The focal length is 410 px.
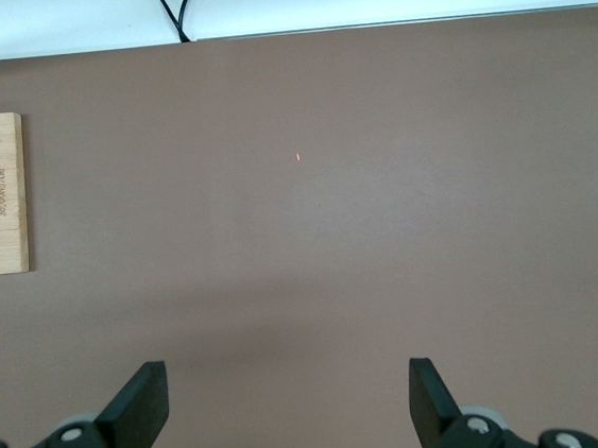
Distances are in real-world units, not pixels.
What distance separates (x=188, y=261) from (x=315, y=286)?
19.2 centimetres

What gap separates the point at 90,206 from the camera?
624 millimetres

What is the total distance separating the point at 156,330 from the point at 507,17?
709mm

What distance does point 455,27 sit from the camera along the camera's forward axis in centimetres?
61.0

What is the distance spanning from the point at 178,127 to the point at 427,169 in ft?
1.240

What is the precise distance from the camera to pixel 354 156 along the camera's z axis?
610 millimetres

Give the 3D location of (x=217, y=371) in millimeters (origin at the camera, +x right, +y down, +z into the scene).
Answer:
(-119, 215, 608)

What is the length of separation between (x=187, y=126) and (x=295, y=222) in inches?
8.57

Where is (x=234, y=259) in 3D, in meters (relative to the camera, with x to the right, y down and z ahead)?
(-0.095, 0.052, 0.613)

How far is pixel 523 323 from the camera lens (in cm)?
59.2

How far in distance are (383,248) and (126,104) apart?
0.444m

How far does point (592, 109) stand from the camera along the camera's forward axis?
0.597 metres

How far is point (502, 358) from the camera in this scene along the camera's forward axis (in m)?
0.591

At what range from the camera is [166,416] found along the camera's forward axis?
0.489 feet

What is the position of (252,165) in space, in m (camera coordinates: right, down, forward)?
(-0.069, -0.088, 0.616)

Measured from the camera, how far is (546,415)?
1.920 ft

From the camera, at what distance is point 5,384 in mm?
619

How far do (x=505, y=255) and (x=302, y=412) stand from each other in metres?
0.377
